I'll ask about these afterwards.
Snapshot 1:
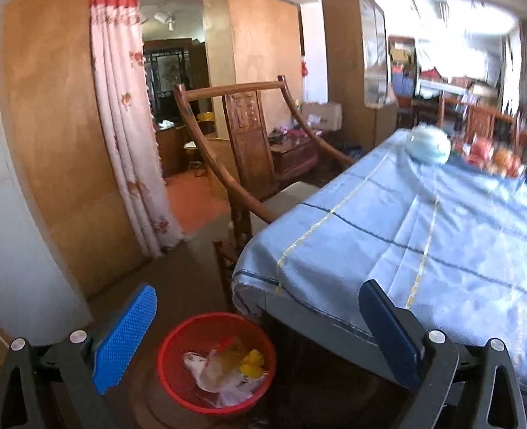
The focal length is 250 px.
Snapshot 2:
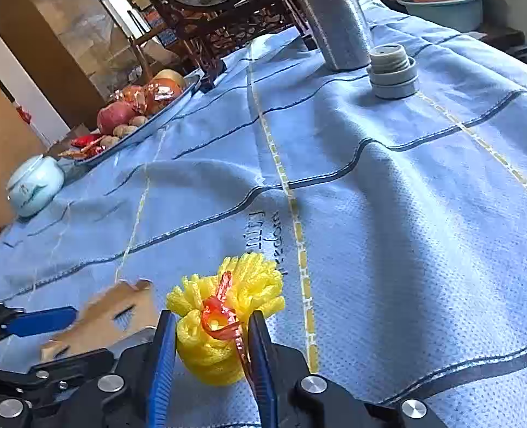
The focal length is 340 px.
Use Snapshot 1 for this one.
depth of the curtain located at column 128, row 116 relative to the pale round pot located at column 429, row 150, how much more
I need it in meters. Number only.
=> 0.67
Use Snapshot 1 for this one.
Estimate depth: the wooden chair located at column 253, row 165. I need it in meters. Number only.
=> 0.94
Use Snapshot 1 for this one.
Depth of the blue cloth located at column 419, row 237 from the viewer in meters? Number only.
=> 0.31
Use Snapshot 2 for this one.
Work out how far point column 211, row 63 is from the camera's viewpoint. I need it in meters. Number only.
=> 0.60
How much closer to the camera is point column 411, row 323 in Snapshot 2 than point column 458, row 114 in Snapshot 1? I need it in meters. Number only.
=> 2.55
